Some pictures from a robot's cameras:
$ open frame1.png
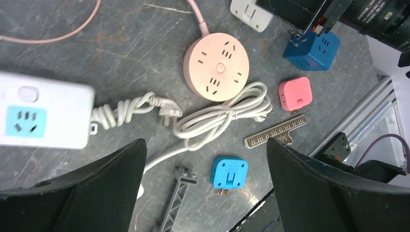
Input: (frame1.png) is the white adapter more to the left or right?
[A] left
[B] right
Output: A
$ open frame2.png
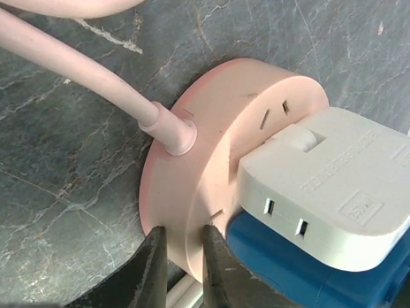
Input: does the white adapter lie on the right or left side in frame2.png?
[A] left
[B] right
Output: B
